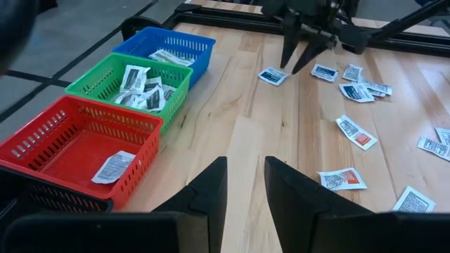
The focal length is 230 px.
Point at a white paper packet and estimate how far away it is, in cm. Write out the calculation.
Pixel: (113, 169)
Endpoints: (101, 184), (126, 151)
Apparent size = √((126 − 101)² + (184 − 151)²) = 41 px
Physical size ≈ 4.9 cm
Distance = focal length × physical size / apparent size = 230 × 4.9 / 41 = 27.5 cm
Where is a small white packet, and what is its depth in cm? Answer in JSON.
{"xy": [360, 137], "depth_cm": 34.4}
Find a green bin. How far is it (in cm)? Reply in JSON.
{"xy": [95, 86], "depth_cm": 35.8}
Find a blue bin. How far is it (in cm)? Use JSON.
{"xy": [190, 46], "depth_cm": 44.9}
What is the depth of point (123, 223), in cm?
3.5
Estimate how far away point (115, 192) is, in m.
0.215
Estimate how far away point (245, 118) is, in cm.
36.7
